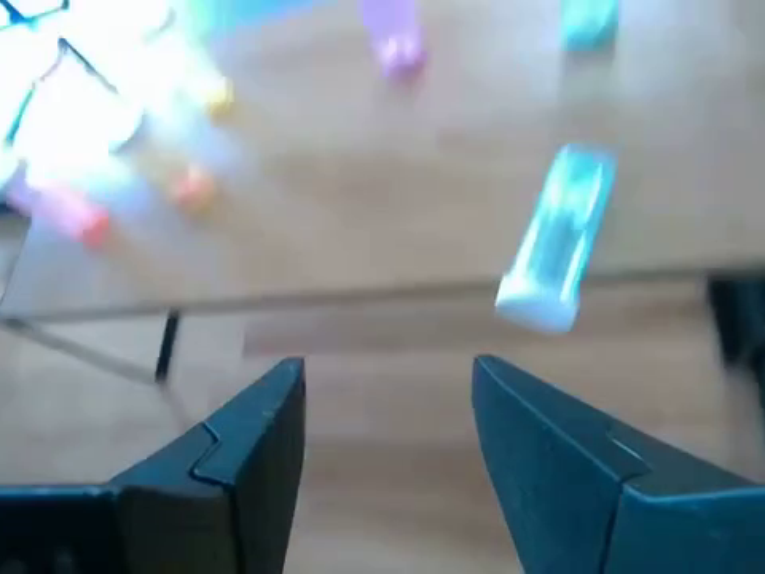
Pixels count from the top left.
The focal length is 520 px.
If something were placed exactly halfway between the white cap at (534, 305) and the pink bottle at (404, 61), would it appear to the left of the white cap at (534, 305)? yes
Which direction would be a mistaken instruction for sliding from the pink bottle at (404, 61) over to the white cap at (534, 305) in this image, left or right? left
If this photo were flipped upside down, would the pink bottle at (404, 61) appear above the white cap at (534, 305)? no
